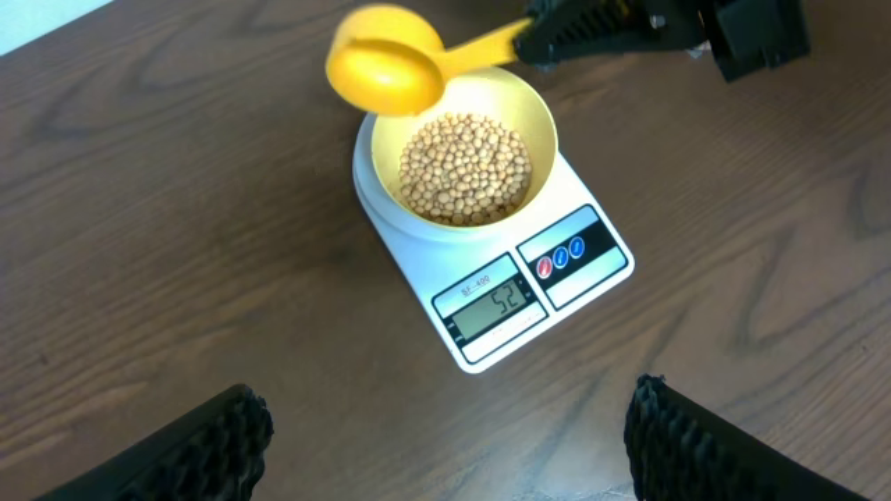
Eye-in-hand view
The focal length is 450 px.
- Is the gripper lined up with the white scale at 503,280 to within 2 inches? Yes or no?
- no
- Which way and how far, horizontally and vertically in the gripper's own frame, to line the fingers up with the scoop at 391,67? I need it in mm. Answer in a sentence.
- The sideways and vertical offset from the gripper's axis to the scoop at 391,67 is 30 millimetres left and 55 millimetres up.
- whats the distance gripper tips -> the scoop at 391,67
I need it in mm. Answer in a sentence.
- The distance separating the scoop at 391,67 from the fingertips is 196 millimetres.
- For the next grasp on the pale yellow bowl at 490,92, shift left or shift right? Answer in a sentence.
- Relative to my fingers, the pale yellow bowl at 490,92 is on my right.
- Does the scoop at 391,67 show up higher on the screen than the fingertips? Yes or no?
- Yes.
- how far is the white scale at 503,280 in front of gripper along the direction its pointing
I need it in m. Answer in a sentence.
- The along-axis distance from the fingertips to the white scale at 503,280 works out to 0.214 metres.
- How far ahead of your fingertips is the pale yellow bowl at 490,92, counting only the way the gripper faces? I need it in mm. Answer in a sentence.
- The gripper's remaining advance to be level with the pale yellow bowl at 490,92 is 263 millimetres.
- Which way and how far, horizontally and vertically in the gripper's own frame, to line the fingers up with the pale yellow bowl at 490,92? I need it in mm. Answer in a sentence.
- To line the gripper up with the pale yellow bowl at 490,92 in its own frame, it should move 30 millimetres right and 33 millimetres up.
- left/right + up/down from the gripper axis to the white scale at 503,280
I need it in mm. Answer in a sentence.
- To line the gripper up with the white scale at 503,280 in its own frame, it should move 40 millimetres right and 90 millimetres down.
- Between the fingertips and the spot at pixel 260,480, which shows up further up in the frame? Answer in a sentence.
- The fingertips are further up in the frame.
